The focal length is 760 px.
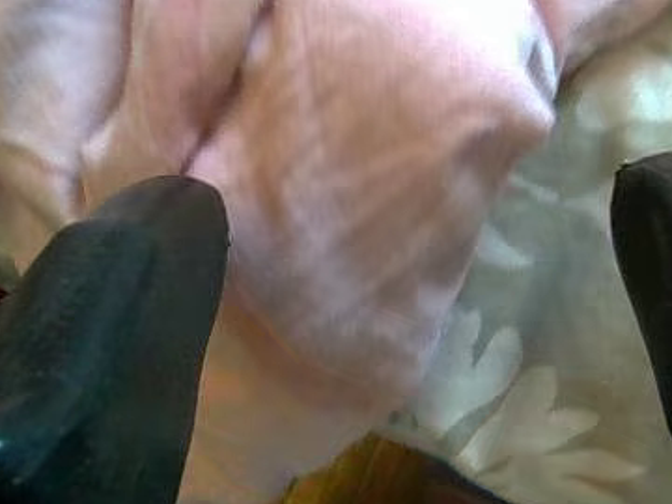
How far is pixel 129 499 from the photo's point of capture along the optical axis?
0.07 metres

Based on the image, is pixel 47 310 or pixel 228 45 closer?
pixel 47 310

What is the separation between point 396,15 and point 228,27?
0.95 inches

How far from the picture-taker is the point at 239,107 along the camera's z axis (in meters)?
0.11

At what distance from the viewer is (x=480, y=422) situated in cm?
15.0

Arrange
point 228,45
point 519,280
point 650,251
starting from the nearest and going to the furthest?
point 650,251, point 228,45, point 519,280

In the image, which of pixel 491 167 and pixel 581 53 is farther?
pixel 581 53

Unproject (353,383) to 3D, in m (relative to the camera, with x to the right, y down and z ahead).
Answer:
(0.003, 0.023, 0.128)

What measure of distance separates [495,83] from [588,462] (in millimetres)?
85

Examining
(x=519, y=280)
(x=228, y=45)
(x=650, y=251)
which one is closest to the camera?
(x=650, y=251)

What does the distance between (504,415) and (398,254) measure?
0.06 m

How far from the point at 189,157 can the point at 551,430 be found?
87 mm

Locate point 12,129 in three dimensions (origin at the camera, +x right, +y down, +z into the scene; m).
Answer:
(-0.051, -0.019, 0.124)

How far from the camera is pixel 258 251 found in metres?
0.11

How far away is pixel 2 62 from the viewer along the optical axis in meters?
0.12

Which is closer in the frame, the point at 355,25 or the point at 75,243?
the point at 75,243

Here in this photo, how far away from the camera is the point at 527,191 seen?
0.446ft

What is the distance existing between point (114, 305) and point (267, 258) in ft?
0.15

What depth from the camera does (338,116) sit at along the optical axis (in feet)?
0.34

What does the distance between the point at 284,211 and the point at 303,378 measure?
34 millimetres

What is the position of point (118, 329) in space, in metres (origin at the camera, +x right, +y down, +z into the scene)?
(-0.018, 0.007, 0.064)

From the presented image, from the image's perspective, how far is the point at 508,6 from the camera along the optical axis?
0.11 metres

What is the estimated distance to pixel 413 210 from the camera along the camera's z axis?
104 millimetres
